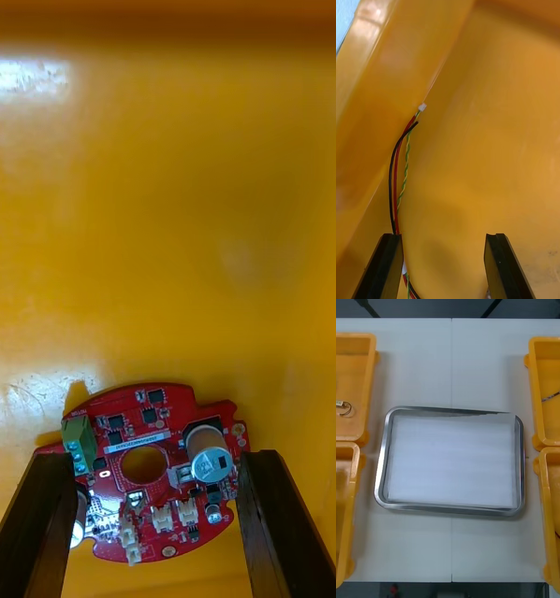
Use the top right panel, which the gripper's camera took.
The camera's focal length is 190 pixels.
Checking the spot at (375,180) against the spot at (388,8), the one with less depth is the spot at (388,8).
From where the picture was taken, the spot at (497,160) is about 13cm away.
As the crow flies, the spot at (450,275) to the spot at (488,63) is 15cm.
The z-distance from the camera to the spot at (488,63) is 13cm.
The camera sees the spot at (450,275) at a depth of 14cm.
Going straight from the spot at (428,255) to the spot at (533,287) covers 8cm.
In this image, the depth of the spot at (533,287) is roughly 13cm.
